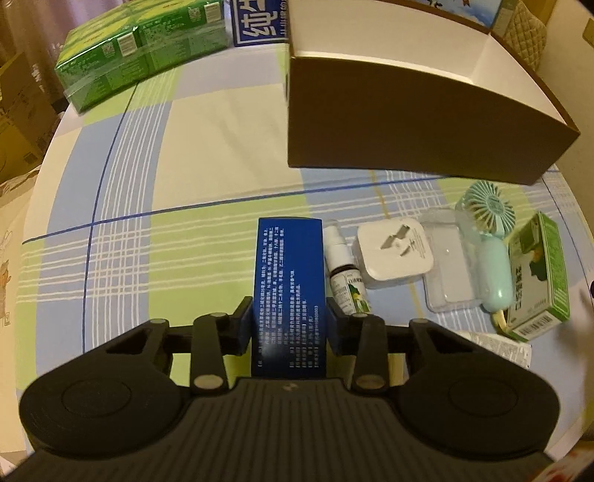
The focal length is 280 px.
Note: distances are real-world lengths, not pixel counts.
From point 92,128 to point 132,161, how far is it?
121 mm

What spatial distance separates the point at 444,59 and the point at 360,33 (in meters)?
0.15

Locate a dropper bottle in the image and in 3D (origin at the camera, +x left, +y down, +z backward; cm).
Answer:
(345,278), at (-3.9, 3.0, -19.3)

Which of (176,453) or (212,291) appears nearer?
(176,453)

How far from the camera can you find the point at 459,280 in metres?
0.21

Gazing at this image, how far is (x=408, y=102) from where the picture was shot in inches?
7.16

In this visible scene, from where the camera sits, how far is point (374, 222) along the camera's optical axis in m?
0.21

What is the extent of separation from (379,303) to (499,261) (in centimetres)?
11.9

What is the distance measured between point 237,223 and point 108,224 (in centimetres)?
13.3

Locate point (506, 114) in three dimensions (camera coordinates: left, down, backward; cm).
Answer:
(-19.2, -10.9, -17.3)

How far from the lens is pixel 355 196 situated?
0.822ft

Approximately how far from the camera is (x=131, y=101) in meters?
0.31

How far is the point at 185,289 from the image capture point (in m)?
0.21

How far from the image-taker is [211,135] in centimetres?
27.9

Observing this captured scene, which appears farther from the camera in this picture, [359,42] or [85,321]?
[359,42]

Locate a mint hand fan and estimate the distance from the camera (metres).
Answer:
(490,237), 0.205 metres

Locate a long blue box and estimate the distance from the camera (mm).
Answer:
(288, 267), 146 mm

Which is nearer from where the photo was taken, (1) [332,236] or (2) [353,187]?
(1) [332,236]

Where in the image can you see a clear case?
(446,274)

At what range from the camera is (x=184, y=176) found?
10.01 inches

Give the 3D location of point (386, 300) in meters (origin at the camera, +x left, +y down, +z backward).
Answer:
(-0.077, 0.052, -0.208)

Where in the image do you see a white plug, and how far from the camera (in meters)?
(394, 252), 0.197 meters
